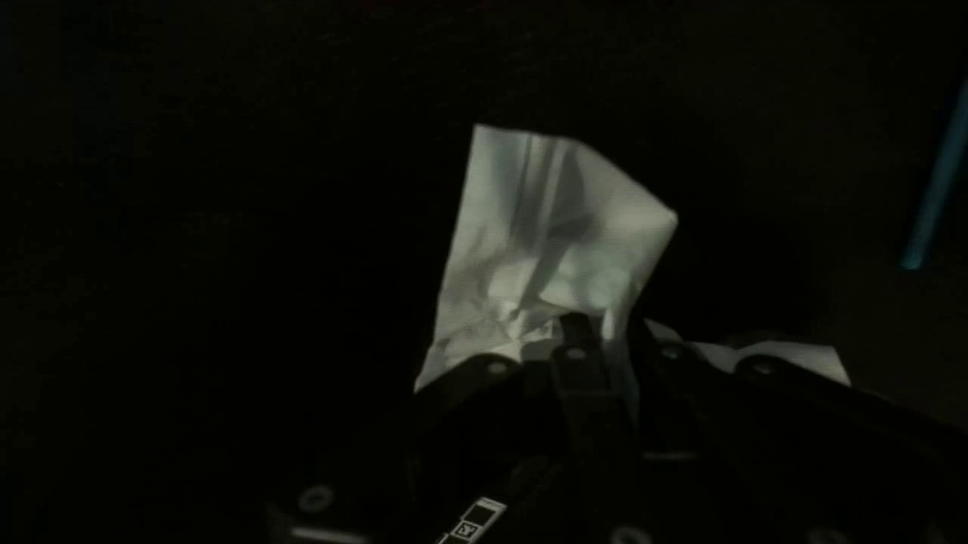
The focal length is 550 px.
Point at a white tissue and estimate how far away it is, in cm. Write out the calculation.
Position in the image: (563, 235)
Edges: (450, 254), (636, 297)
Size in the image = √((636 − 450)² + (297 − 254)²) = 191 px
Real size ≈ 5.5 cm
Distance = focal length × real size / size in the image = 550 × 5.5 / 191 = 15.8 cm
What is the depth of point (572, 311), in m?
0.158
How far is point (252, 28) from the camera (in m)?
0.203
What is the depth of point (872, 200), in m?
0.234
